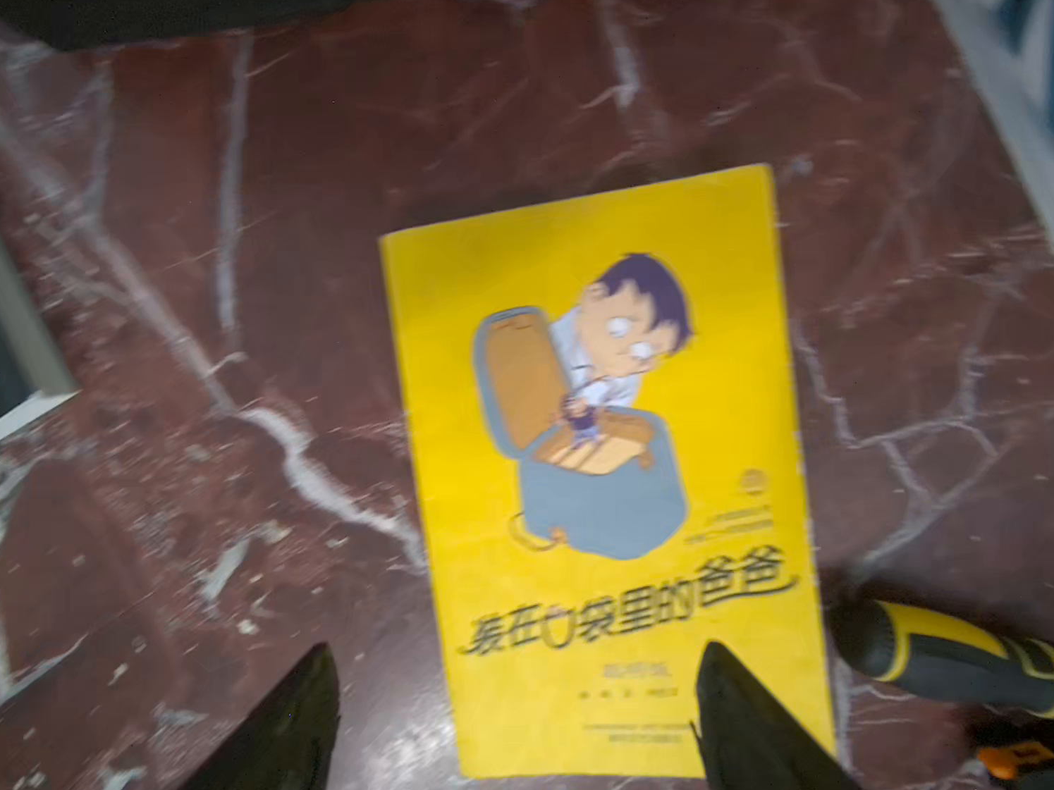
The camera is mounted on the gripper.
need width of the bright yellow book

14.4 centimeters

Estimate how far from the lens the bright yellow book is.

18.0 centimeters

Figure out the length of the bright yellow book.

21.1 centimeters

